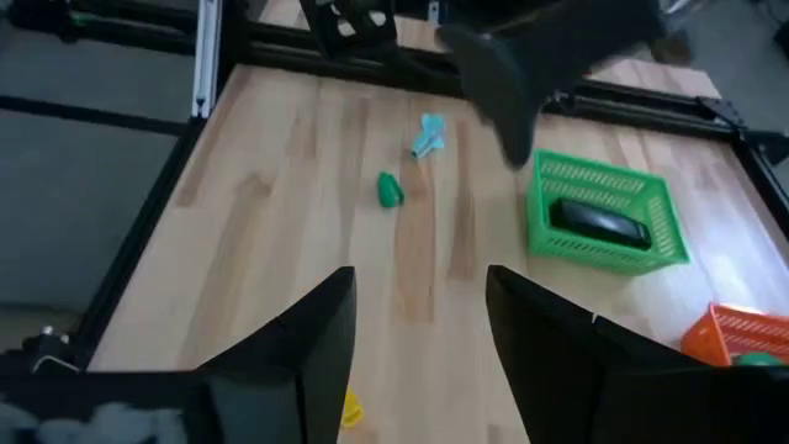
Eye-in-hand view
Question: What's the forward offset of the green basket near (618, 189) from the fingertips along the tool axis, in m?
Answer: 0.347 metres.

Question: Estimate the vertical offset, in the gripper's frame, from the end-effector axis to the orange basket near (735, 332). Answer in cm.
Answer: Down by 17.1 centimetres.

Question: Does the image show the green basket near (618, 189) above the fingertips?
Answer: Yes.

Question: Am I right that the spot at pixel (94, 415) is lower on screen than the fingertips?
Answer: Yes.

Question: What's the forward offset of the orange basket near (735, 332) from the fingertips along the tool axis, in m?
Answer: 0.215 metres.

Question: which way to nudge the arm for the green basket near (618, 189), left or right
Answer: Right.

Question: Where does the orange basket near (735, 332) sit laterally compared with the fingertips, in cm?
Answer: Right by 30.9 centimetres.

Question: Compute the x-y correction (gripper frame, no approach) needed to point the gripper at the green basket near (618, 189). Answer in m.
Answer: Right by 0.249 metres and down by 0.071 metres.

